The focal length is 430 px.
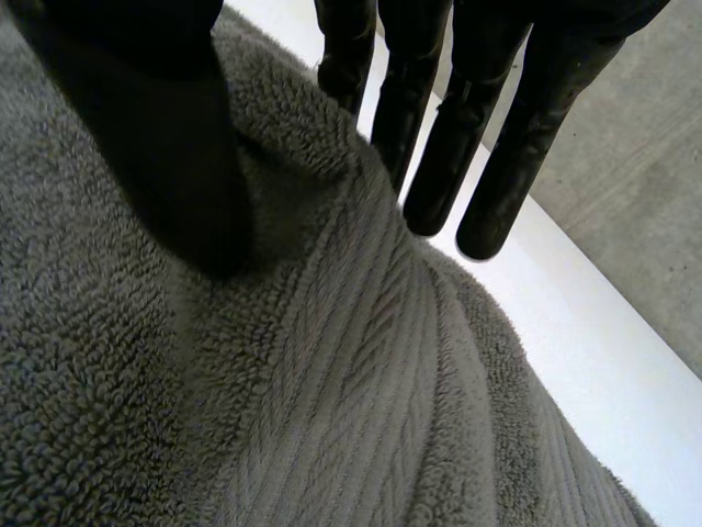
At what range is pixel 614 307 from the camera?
0.459 metres

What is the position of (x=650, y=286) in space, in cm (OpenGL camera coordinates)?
(34.0, -2.9, -47.9)

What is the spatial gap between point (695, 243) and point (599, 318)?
0.461ft

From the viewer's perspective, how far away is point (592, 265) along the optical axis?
1.655 ft

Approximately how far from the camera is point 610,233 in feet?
1.661

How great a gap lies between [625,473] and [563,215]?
321mm

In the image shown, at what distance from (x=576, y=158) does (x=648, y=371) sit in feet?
0.860

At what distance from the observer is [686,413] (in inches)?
15.31

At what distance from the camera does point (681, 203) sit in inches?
17.99

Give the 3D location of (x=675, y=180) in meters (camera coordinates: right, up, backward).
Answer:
(0.353, 0.085, -0.460)

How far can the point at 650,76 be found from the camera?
47.2 centimetres

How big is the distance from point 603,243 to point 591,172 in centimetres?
8.6

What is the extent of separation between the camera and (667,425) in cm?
36.6

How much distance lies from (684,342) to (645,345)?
0.060m

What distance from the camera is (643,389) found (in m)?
0.384

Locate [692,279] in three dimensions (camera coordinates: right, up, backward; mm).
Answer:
(365, -21, -452)

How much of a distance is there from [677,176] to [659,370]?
0.682 feet

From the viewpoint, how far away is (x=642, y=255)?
0.484 metres
